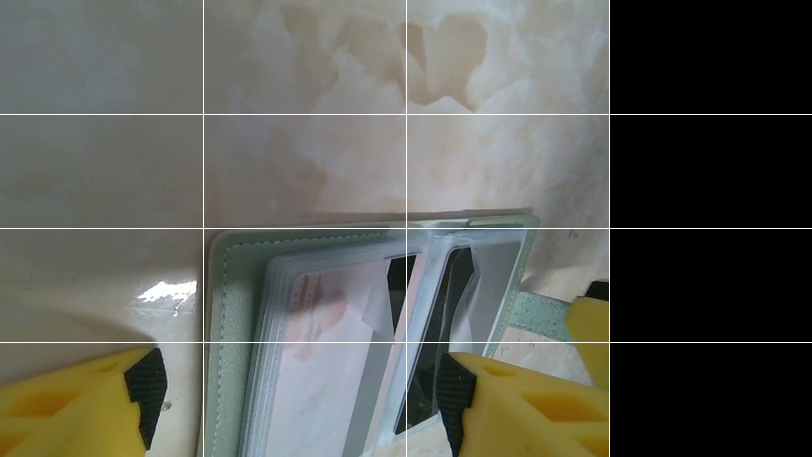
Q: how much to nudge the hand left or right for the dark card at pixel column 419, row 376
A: 49 millimetres to the right.
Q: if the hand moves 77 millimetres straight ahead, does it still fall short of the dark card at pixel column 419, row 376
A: No.
